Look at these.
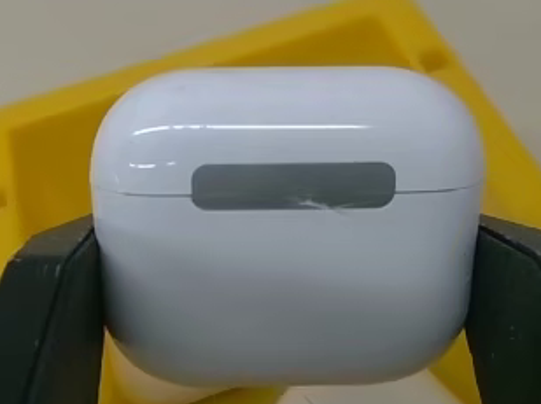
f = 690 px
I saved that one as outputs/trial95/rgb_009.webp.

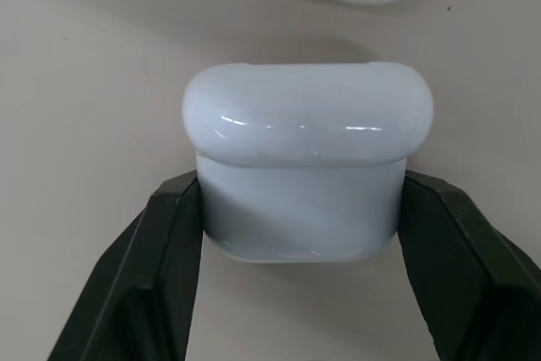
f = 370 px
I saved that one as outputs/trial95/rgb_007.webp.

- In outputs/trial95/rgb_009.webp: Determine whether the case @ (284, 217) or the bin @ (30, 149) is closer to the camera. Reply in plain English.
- The case, I think.
